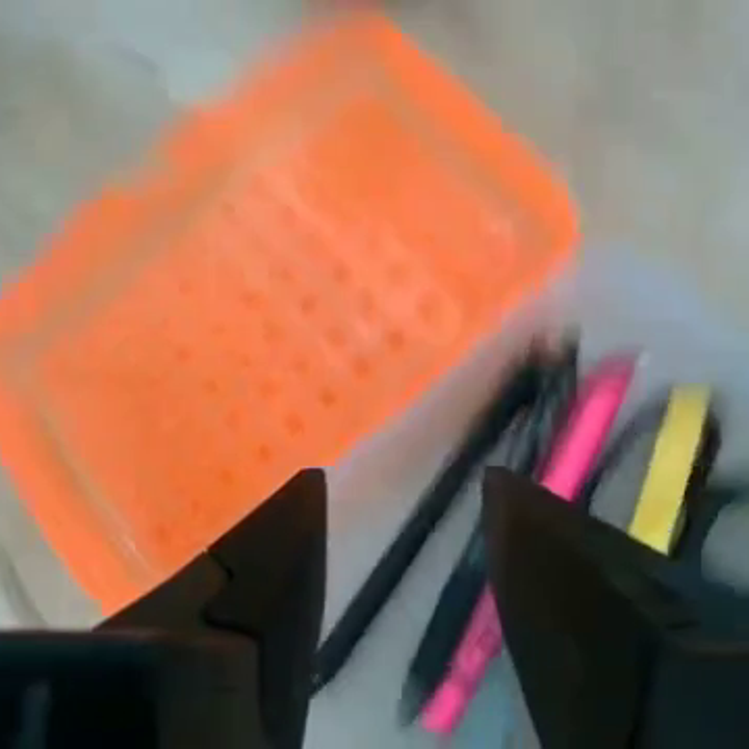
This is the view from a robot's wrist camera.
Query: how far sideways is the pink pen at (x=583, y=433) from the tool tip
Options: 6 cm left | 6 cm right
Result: 6 cm right
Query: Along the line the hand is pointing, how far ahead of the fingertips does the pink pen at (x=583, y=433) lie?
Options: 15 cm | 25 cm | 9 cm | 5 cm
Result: 9 cm
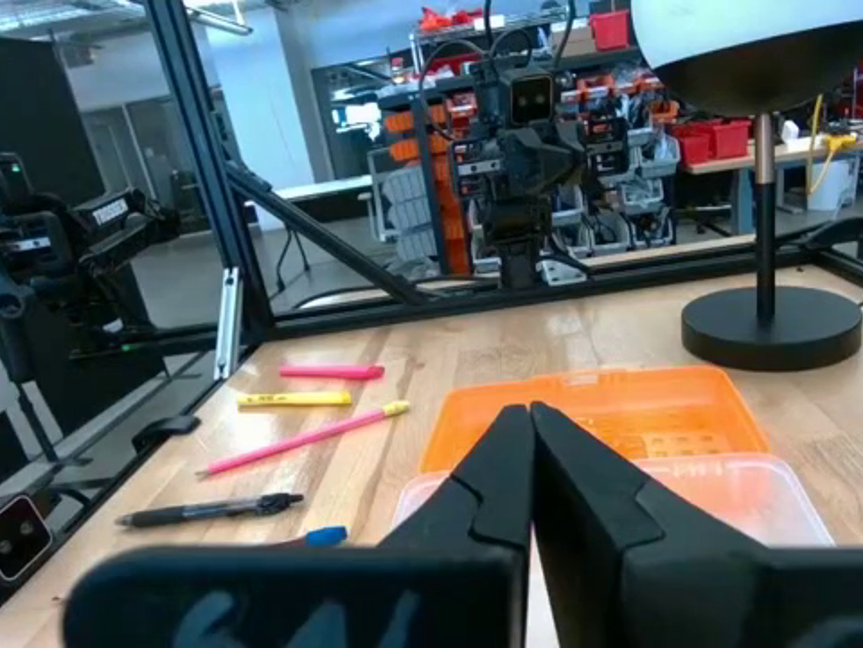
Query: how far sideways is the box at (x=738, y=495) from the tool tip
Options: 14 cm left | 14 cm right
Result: 14 cm right
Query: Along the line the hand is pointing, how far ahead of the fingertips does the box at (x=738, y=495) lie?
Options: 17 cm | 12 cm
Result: 17 cm
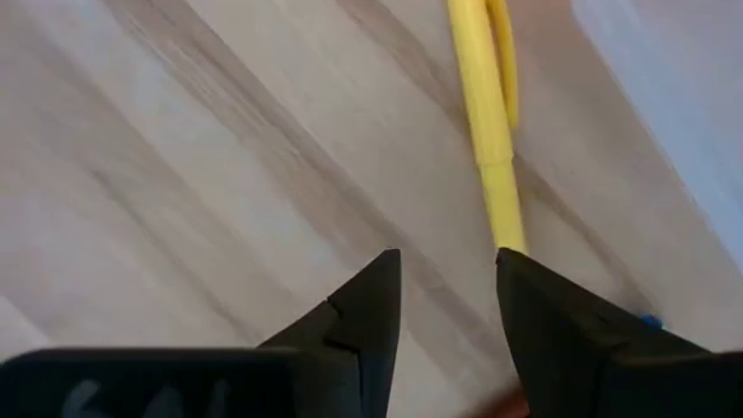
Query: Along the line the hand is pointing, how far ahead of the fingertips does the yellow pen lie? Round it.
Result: 3 cm.
